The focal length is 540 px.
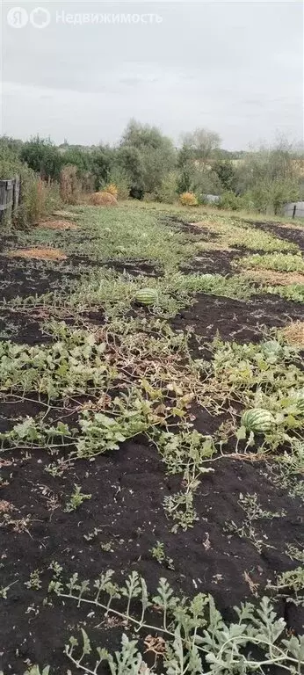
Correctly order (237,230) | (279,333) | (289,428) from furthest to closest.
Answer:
(237,230) → (279,333) → (289,428)

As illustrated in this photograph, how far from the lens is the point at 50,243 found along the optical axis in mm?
9055

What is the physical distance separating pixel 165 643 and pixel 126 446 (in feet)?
4.10

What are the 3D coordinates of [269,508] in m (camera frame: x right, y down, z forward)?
(0.57, 0.84, 2.67)

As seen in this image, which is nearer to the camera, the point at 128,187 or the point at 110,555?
the point at 110,555

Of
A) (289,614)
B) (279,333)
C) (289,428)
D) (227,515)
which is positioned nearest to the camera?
(289,614)

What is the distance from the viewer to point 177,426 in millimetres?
3334

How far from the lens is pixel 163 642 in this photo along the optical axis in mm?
1917

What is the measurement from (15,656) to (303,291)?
19.7 feet

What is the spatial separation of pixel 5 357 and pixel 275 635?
2.50 metres

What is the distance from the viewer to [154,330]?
16.3 feet

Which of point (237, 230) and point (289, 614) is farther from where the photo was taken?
point (237, 230)

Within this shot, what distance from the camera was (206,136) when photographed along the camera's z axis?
3409 centimetres

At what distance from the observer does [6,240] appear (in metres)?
9.02

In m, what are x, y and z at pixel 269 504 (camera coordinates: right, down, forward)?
(0.58, 0.83, 2.69)

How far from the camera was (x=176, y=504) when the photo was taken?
103 inches

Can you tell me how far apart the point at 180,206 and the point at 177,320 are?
1783cm

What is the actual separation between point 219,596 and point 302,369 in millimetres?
2553

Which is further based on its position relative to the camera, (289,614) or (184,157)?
(184,157)

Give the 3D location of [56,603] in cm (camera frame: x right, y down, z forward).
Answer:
(-35, 99, 202)

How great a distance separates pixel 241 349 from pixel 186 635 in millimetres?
2802

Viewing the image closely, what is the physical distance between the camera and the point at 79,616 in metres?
1.99

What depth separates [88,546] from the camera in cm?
231
